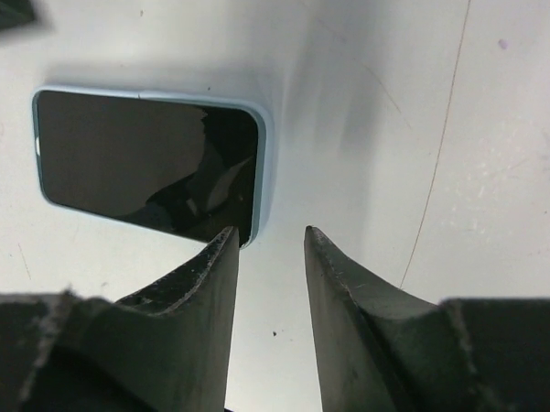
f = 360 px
distance left right from fingers to the dark phone at (114, 160)? No need to be exact.
Answer:
9 cm left.
How far should I advance the hand so its fingertips are level with the dark phone at (114, 160)? No need to be exact.
Answer:
6 cm.
